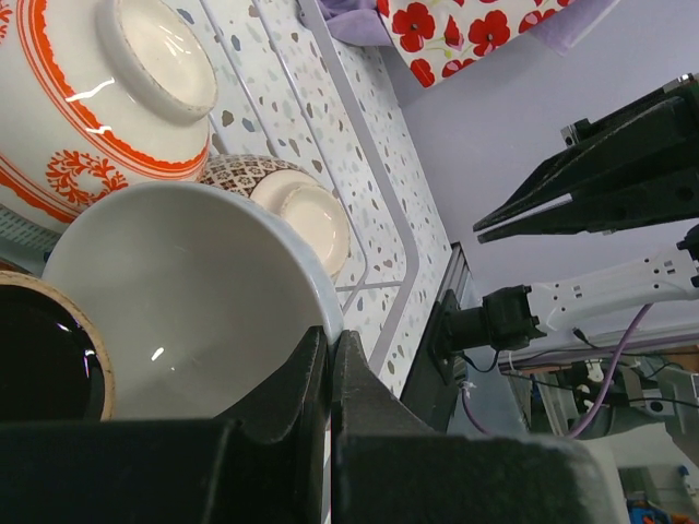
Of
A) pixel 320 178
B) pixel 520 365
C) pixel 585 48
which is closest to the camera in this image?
pixel 320 178

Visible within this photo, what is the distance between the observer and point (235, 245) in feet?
0.502

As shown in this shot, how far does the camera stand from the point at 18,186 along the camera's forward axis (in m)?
0.145

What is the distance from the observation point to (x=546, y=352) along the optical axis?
3.166 feet

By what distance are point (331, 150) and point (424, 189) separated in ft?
1.178

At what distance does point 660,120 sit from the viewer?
0.697ft

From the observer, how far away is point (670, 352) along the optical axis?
87.0 centimetres

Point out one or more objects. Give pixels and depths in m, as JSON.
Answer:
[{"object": "orange-patterned bowl", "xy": [87, 110], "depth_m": 0.145}, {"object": "white bowl", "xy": [186, 295], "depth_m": 0.166}, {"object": "dark brown bowl", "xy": [39, 360], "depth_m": 0.125}]

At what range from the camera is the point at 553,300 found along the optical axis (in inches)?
23.21

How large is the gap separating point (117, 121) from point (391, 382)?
1.328 ft

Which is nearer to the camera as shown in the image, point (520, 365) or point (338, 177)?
point (338, 177)

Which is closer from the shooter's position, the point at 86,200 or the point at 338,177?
the point at 86,200

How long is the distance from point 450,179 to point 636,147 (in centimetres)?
67.5

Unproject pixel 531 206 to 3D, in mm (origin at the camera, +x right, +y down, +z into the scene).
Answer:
(109, -36, 264)

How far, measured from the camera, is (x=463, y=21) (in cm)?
61.9

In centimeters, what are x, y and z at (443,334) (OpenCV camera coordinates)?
(13.6, 10.8, 66.3)

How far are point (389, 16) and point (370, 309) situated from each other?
44.6cm

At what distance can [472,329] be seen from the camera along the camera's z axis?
661 mm
